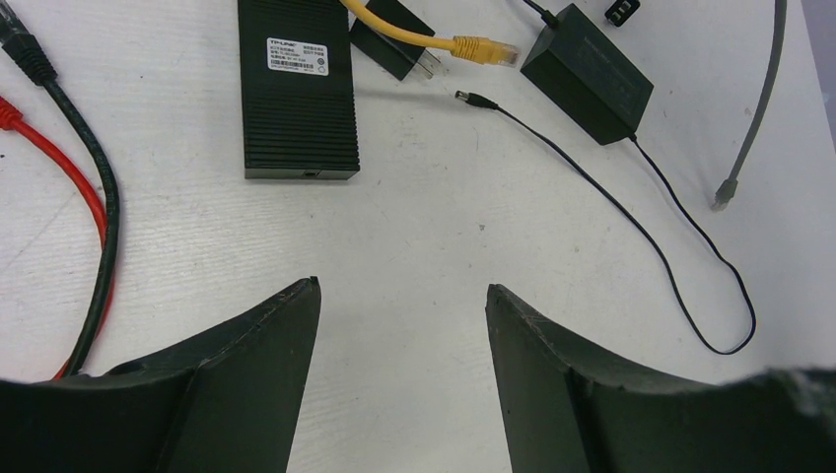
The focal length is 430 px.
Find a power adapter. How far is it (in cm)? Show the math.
Position in the image: (576, 66)
Edges: (562, 108), (619, 51)
Span in pixels = √((619 - 562)² + (108 - 51)²) = 81 px
Real span ≈ 6.4 cm
Distance = focal length × real span / span in pixels = 430 × 6.4 / 81 = 34.0 cm
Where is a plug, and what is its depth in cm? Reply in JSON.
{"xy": [401, 56], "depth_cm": 29.4}
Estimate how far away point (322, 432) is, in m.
0.26
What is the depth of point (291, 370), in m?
0.12
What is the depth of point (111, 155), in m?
0.23
